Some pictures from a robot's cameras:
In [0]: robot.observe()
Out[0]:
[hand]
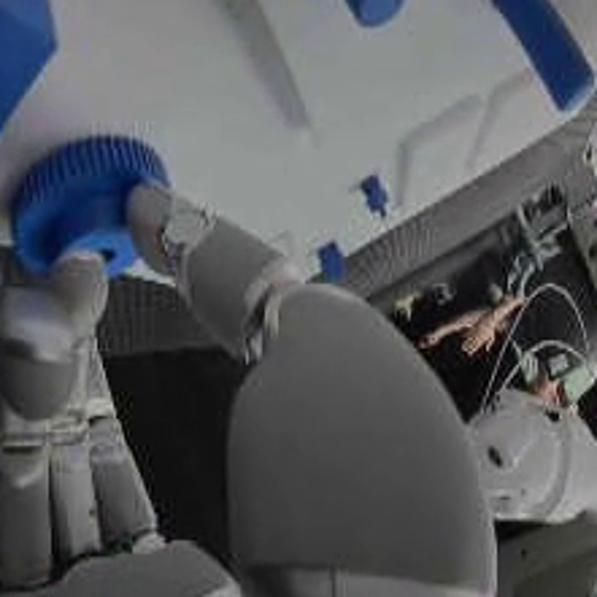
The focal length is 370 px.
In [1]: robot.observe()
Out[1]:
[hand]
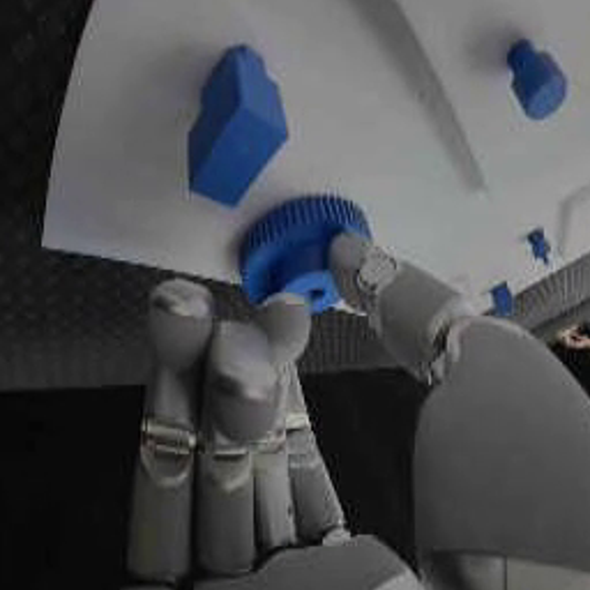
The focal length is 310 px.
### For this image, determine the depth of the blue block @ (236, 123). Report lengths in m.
About 0.056 m.

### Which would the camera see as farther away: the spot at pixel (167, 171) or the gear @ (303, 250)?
The gear @ (303, 250).

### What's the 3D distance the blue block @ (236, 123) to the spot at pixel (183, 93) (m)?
About 0.032 m.

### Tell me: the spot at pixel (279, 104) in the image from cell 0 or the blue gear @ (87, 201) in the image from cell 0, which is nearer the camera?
The blue gear @ (87, 201) in the image from cell 0.

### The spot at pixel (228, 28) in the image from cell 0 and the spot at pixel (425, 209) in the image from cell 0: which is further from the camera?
The spot at pixel (425, 209) in the image from cell 0.

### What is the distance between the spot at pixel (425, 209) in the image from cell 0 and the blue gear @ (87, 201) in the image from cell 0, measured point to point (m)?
About 0.352 m.

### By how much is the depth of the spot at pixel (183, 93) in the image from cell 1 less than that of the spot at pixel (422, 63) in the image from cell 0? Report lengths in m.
0.066 m.

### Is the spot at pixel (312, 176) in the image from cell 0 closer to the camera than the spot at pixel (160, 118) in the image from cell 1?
Nope.

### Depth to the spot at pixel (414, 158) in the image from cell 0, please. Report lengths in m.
About 0.217 m.

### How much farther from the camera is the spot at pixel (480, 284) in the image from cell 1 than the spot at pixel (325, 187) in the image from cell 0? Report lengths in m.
0.033 m.

